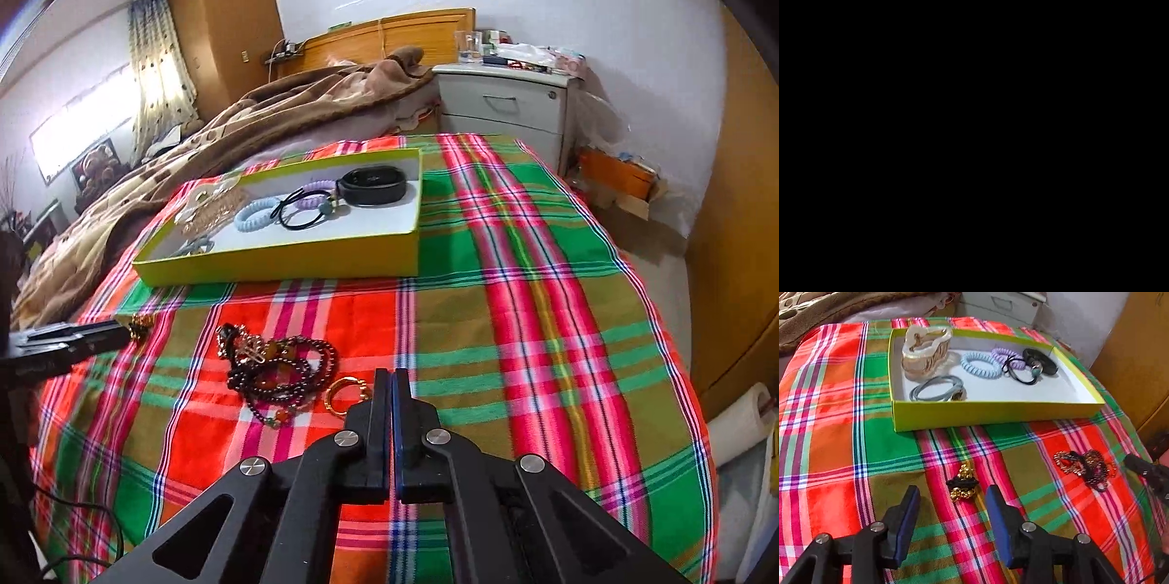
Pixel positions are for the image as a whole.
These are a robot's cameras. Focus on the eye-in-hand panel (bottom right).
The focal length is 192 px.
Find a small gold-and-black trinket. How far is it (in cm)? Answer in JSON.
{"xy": [963, 487], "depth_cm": 13.2}
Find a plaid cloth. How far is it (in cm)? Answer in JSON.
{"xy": [830, 445], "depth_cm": 13.6}
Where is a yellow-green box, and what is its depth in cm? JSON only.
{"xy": [986, 414], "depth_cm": 16.2}
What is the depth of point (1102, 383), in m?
0.937
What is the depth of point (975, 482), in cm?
13.5
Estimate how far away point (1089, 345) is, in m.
1.001
